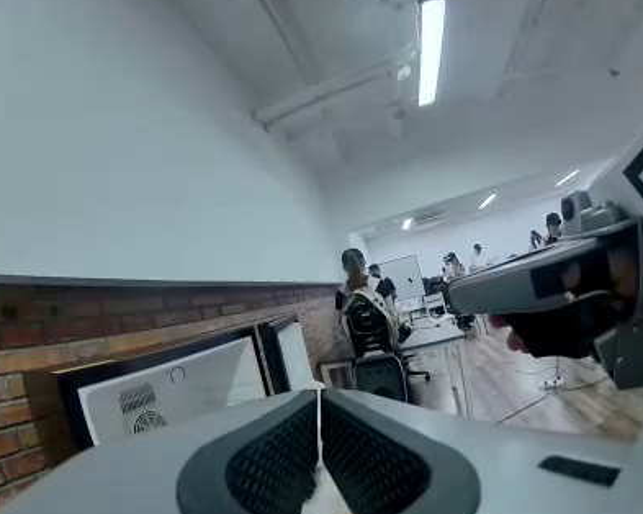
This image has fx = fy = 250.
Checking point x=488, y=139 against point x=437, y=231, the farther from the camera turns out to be point x=437, y=231.
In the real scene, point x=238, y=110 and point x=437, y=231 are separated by 4.09 metres, point to point.
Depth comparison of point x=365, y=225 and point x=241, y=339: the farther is point x=365, y=225.
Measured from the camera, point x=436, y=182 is 2.89 metres away.
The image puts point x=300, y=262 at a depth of 1.86 metres.
